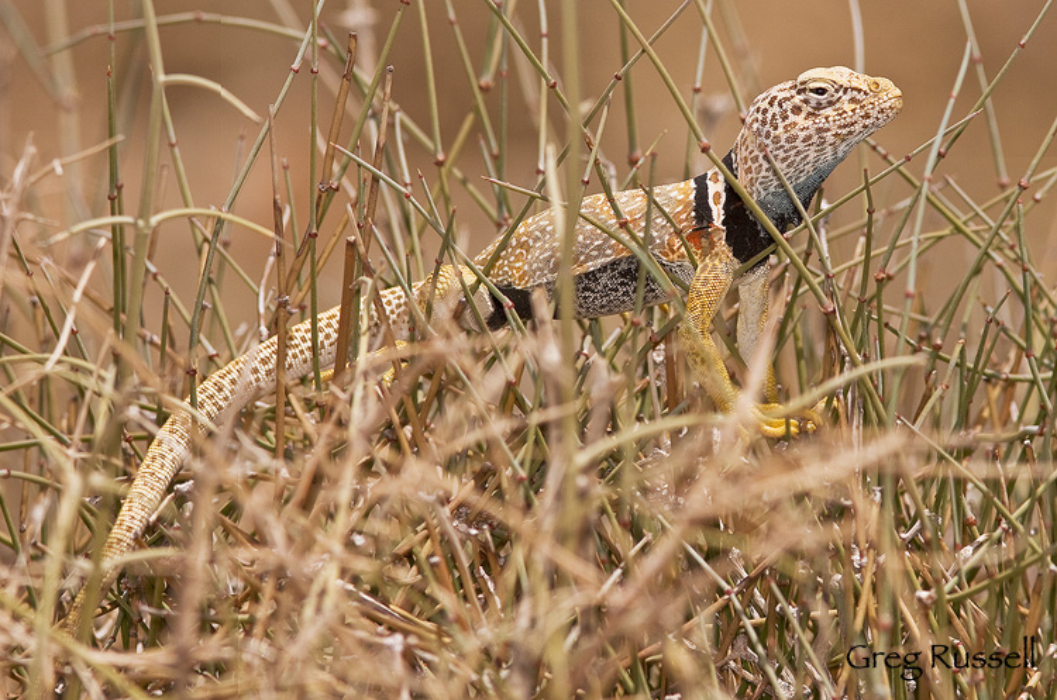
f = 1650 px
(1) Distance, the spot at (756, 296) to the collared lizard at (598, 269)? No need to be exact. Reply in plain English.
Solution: Taking depth into account, the spot at (756, 296) and the collared lizard at (598, 269) are 0.04 m apart.
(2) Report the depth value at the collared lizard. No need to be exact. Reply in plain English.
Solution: Measured from the camera, the collared lizard is 0.33 m away.
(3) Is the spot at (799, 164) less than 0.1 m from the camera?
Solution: No.
